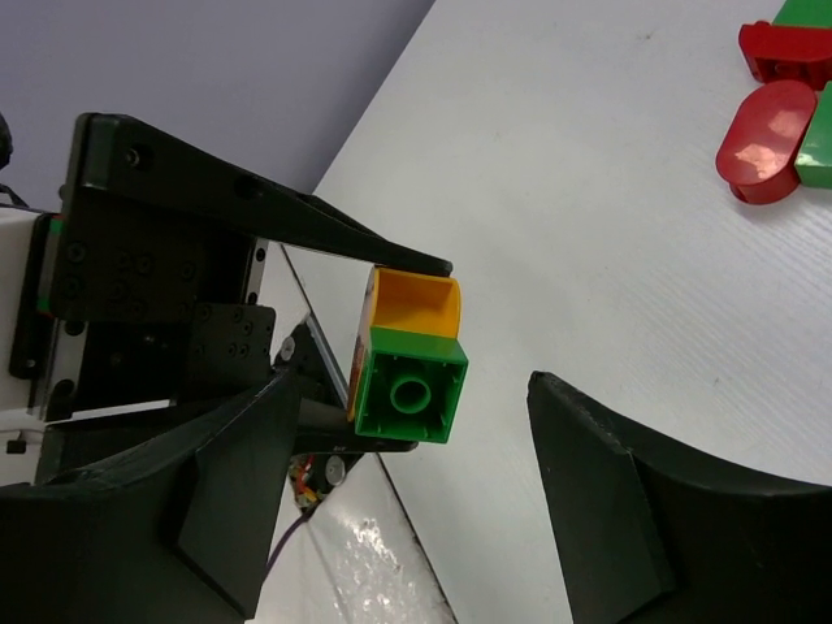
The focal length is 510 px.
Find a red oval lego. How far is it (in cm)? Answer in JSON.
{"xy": [755, 156], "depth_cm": 28.6}
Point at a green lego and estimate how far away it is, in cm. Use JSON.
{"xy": [414, 371], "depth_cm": 16.6}
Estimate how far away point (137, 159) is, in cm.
14.6
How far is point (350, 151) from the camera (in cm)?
64.3
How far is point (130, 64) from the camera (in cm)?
53.7
